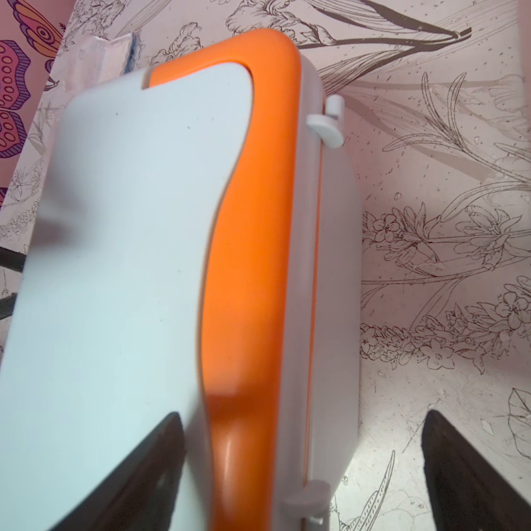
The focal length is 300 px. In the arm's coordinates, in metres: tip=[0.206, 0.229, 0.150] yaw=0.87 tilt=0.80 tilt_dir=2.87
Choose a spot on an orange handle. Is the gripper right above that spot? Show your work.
Orange handle: pixel (252, 229)
Where the gripper would land: (307, 428)
Error right in the image ≈ -0.015 m
Error up in the image ≈ 0.061 m
Image right, in the arm's axes = (cos(yaw), sin(yaw)) = (cos(0.87), sin(0.87)) = (0.645, 0.764)
Image up, in the arm's axes = (-sin(yaw), cos(yaw)) = (-0.764, 0.645)
Move = error right · image right + error up · image up = -0.015 · (0.645, 0.764) + 0.061 · (-0.764, 0.645) = (-0.056, 0.028) m
New position = tip + move = (0.206, 0.229) + (-0.056, 0.028) = (0.150, 0.257) m
Length of the move = √((-0.056)² + 0.028²) = 0.063 m
Lined up (within 0.02 m)? 0.063 ≥ 0.02, so no
